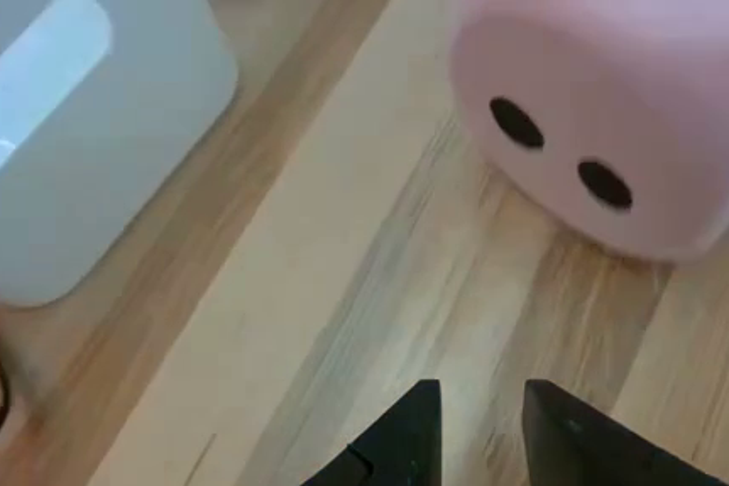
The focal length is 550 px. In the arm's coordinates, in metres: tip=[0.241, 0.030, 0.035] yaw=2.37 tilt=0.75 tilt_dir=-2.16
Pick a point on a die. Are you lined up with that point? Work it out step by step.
Die: pixel (640, 102)
Spot straight below the gripper: (504, 441)
Offset right in the picture ≈ 0.033 m
Offset up in the picture ≈ 0.053 m
Picture right, in the arm's axes = (cos(yaw), sin(yaw)) = (cos(2.37), sin(2.37)) = (-0.717, 0.697)
Picture up, in the arm's axes = (-sin(yaw), cos(yaw)) = (-0.697, -0.717)
Move = offset right × picture right + offset up × picture up = 0.033 × (-0.717, 0.697) + 0.053 × (-0.697, -0.717) = (-0.061, -0.015) m
Target = tip + move = (0.241, 0.030) + (-0.061, -0.015) = (0.180, 0.015) m
Length of the move = √((-0.061)² + (-0.015)²) = 0.063 m
Lined up (within 0.02 m)? 0.063 ≥ 0.02, so no
